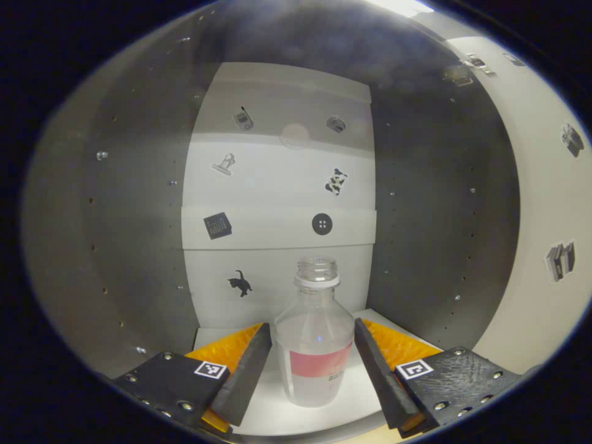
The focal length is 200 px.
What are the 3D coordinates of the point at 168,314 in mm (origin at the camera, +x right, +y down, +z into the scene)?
(-176, 139, 196)

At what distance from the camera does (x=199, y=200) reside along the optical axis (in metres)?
0.314

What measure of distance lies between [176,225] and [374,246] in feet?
1.314

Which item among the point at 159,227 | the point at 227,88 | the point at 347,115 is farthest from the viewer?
the point at 347,115

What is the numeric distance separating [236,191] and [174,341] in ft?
0.972

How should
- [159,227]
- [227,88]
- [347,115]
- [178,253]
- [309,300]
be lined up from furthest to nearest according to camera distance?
[347,115] > [227,88] > [178,253] > [159,227] > [309,300]

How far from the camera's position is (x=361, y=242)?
1.327ft

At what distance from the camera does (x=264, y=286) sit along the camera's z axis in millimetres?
354

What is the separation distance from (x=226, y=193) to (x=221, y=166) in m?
0.058

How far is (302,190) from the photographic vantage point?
0.368m

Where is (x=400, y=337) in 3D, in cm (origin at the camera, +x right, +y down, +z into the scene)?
(7.0, 9.1, 10.0)

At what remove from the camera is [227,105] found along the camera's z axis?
1.048 feet

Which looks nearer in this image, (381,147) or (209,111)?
(209,111)

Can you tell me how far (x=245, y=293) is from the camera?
1.132 ft

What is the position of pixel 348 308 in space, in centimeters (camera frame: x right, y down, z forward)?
(11.9, 23.1, 40.9)

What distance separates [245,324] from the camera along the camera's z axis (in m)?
0.347

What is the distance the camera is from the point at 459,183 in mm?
206

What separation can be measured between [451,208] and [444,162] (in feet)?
0.275

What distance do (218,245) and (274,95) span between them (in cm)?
36.8

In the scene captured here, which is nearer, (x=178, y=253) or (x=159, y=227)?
(x=159, y=227)

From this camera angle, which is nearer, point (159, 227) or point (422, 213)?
point (159, 227)

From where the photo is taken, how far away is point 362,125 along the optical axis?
1.331ft

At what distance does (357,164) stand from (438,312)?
1.219ft
